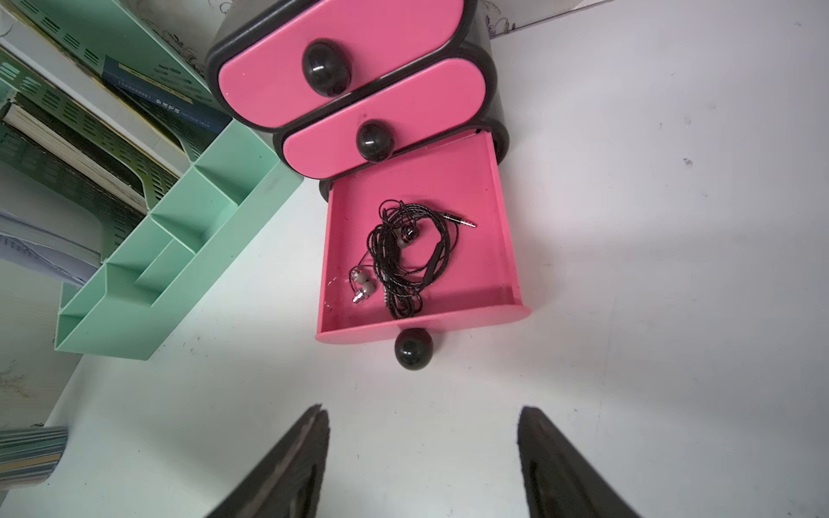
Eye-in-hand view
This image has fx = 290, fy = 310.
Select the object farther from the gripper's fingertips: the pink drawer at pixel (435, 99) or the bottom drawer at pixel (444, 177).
The bottom drawer

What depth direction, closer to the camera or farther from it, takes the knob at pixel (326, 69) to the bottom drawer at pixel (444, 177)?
Farther

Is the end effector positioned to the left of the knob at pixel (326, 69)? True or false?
False

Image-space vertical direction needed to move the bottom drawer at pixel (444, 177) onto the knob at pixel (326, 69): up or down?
Up

